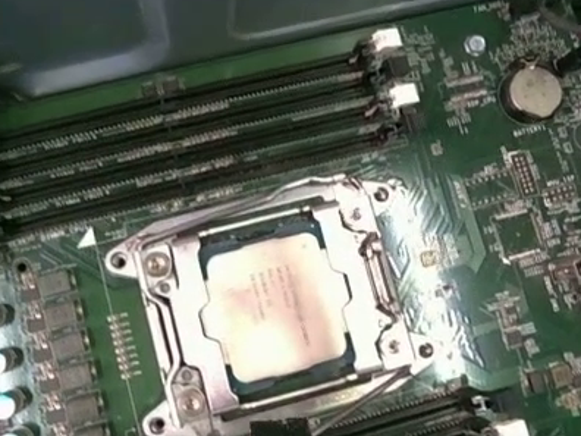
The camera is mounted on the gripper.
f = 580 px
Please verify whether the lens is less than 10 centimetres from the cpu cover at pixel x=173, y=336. no
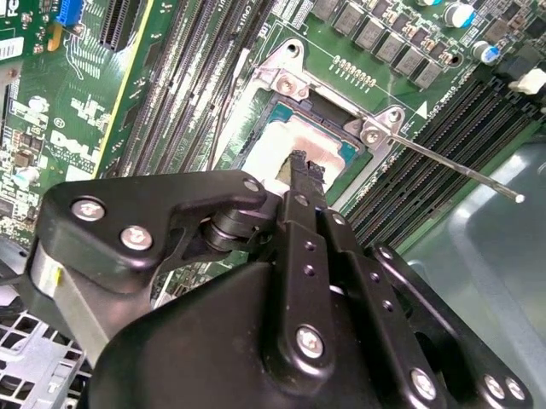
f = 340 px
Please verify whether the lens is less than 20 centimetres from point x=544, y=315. yes
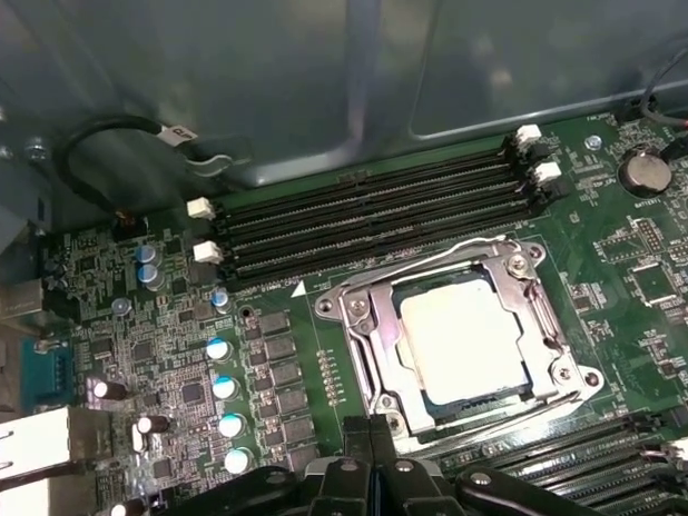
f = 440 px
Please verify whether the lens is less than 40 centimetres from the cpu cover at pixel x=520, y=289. yes
